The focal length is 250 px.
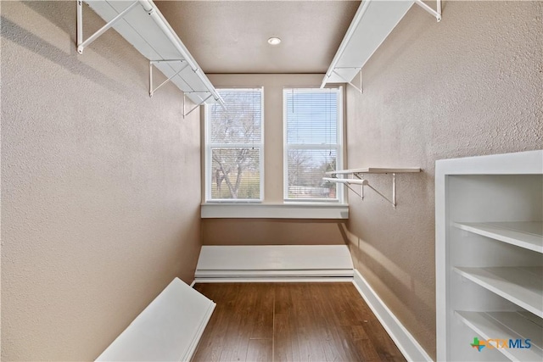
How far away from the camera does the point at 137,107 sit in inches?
63.9

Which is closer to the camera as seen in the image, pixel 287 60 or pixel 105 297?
pixel 105 297

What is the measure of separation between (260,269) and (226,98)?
2.07 meters

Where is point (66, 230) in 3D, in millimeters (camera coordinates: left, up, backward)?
(872, -209, -1059)

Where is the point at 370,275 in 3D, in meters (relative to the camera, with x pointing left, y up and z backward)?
(-0.90, -0.86, -2.26)

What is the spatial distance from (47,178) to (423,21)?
1.99m

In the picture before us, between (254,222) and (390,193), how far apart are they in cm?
162

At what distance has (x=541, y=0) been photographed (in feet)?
2.61

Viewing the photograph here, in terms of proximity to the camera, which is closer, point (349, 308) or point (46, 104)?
point (46, 104)

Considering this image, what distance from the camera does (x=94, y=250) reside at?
1213mm

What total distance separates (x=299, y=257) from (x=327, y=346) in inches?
47.2

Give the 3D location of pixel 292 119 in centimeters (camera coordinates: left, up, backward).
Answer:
(-26, 76, -308)

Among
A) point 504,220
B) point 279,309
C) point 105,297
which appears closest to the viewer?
point 504,220

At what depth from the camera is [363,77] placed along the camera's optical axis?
2369 millimetres

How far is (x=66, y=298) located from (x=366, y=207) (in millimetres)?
2193

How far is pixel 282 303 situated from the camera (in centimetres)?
227

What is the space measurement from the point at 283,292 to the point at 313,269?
47 cm

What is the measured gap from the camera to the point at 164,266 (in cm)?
199

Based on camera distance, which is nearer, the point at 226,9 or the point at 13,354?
the point at 13,354

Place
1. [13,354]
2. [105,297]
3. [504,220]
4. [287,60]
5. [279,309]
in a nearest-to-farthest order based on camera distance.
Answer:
1. [13,354]
2. [504,220]
3. [105,297]
4. [279,309]
5. [287,60]

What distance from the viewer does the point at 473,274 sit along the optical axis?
3.42 ft

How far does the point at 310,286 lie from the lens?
261 centimetres

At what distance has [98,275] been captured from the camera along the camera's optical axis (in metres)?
1.24
